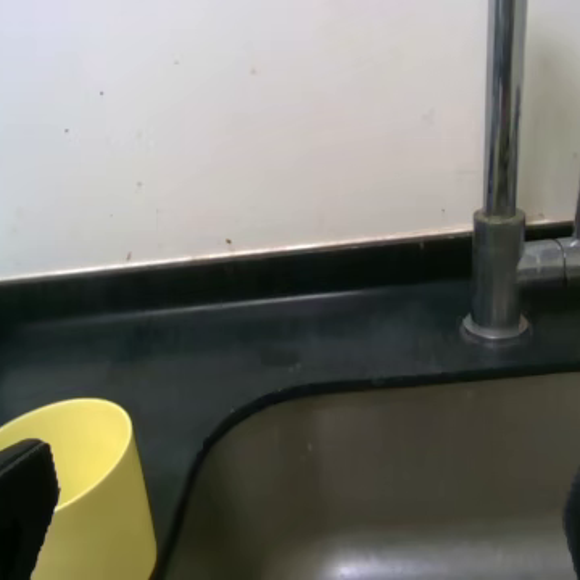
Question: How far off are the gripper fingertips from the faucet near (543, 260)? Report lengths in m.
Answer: The faucet near (543, 260) is located 0.331 metres from the end effector's fingertips.

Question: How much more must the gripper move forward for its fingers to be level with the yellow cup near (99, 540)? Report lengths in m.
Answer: The forward distance from the fingertips along the gripper's pointing direction to the yellow cup near (99, 540) is 0.049 metres.

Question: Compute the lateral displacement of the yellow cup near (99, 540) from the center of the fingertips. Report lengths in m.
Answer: Laterally, the yellow cup near (99, 540) lies away from the gripper tips by 0.090 metres to the left.

